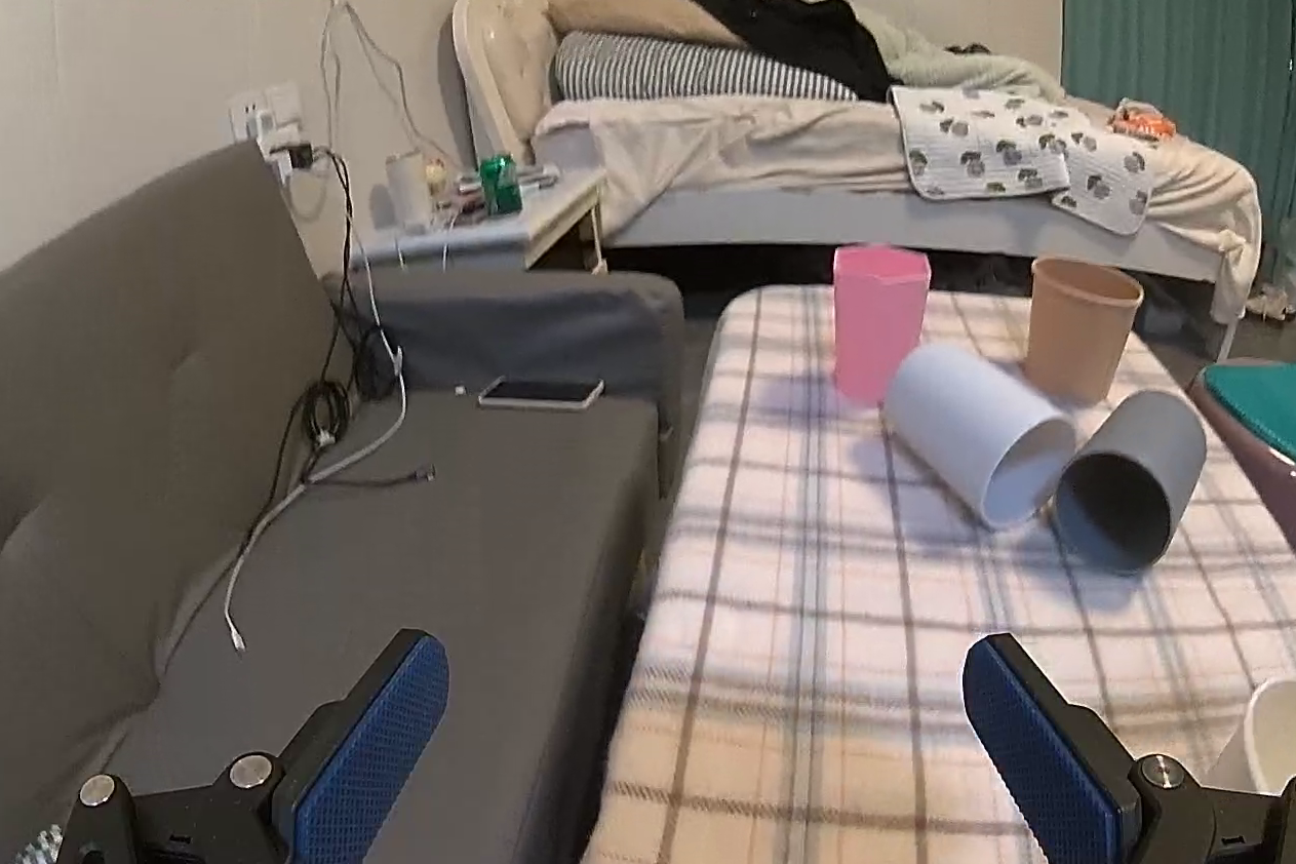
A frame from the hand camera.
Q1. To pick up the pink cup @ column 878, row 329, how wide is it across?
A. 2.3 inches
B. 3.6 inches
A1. A

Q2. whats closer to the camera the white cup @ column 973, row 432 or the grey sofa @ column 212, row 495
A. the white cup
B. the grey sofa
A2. A

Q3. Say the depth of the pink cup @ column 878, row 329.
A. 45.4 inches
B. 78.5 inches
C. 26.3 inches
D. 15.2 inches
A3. D

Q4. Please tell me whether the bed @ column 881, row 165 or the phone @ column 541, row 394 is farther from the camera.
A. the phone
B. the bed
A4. B

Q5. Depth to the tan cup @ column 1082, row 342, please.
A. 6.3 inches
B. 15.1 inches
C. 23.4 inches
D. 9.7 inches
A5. B

